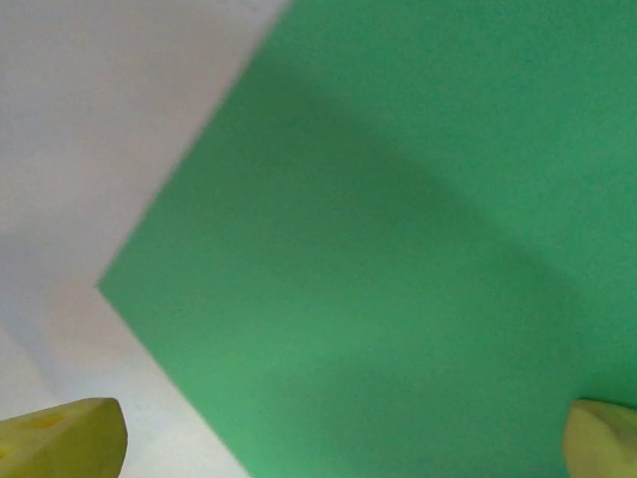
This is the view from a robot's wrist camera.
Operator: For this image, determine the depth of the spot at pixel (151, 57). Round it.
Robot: Approx. 11 cm
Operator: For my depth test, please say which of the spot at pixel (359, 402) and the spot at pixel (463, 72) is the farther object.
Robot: The spot at pixel (359, 402)
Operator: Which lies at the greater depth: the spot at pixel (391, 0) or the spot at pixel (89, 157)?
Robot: The spot at pixel (89, 157)
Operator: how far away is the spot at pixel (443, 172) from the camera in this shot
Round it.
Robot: Approx. 8 cm
